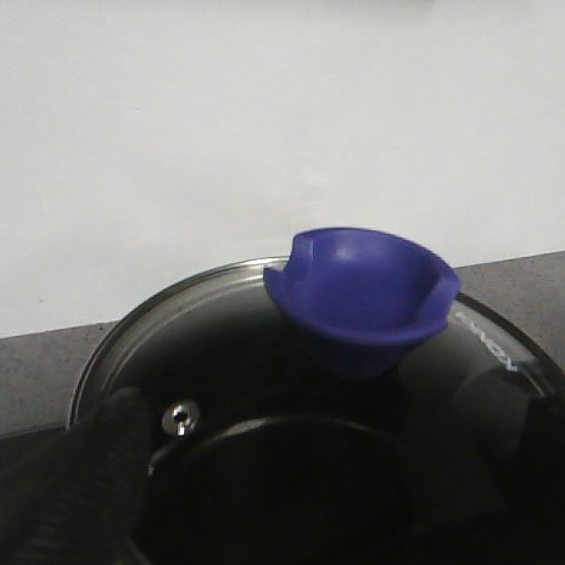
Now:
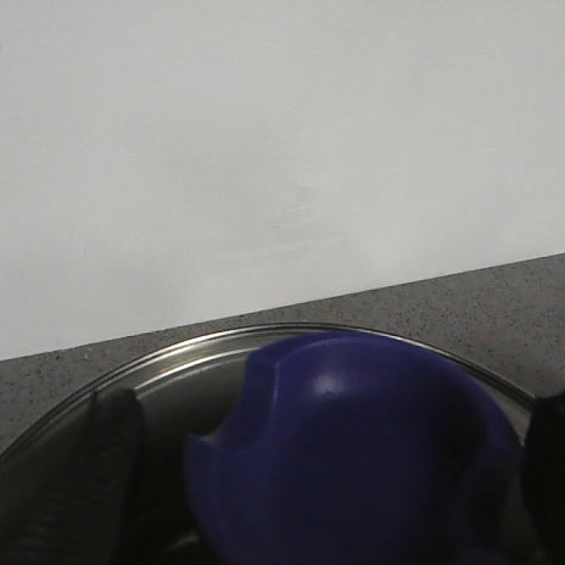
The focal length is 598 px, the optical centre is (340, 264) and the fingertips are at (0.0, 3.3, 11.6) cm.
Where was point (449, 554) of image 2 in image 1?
[411, 324]
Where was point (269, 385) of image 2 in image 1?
[307, 253]
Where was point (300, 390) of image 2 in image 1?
[326, 257]
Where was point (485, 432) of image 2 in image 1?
[439, 276]
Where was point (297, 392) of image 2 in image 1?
[325, 259]
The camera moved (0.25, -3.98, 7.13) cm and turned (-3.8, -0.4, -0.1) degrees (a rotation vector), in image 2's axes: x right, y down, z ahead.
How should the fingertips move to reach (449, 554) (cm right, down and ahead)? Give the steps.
Match in image 1: (411, 324)
Lens distortion: small
Without the rotation = (411, 324) rotated by (3.8, 0.4, 0.1) degrees = (415, 284)
Shift in y = 284 - 554 = -270 px
Pixels from centre = 284 - 264 = 20 px
Depth = (focal length × move down - pixels from centre × move ahead) / shift = (598 × (-3.98) - 20 × 7.13) / (-270) = (-2380.04 - 142.6) / (-270) = -2522.64 / (-270) = 9.3 cm
Right of the camera = (x - centre x) × depth / focal length = (449 - 340) × 9.3 / 598 = 1.7 cm
Down from the camera = (y - centre y) × depth / focal length = (554 - 264) × 9.3 / 598 = 4.5 cm
Offset = (right, down, depth) - fingertips = (1.7, 4.5, 9.3) - (0.0, 3.3, 11.6) = (1.7, 1.2, -2.3) cm
Between the fingers? maybe
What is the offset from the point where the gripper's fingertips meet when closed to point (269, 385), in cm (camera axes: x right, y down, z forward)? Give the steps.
Match in image 1: (307, 253)
Lens distortion: small
Without the rotation = (307, 253) rotated by (3.8, 0.4, 0.1) degrees = (311, 213)
Shift in y = 213 - 385 = -172 px
Pixels from centre = 213 - 264 = -51 px
Depth = (focal length × move down - pixels from centre × move ahead) / shift = (598 × (-3.98) - (-51) × 7.13) / (-172) = (-2380.04 - (-363.63)) / (-172) = -2016.41 / (-172) = 11.7 cm
Right of the camera = (x - centre x) × depth / focal length = (269 - 340) × 11.7 / 598 = -1.4 cm
Down from the camera = (y - centre y) × depth / focal length = (385 - 264) × 11.7 / 598 = 2.4 cm
Offset = (right, down, depth) - fingertips = (-1.4, 2.4, 11.7) - (0.0, 3.3, 11.6) = (-1.4, -0.9, 0.1) cm
Between the fingers? yes
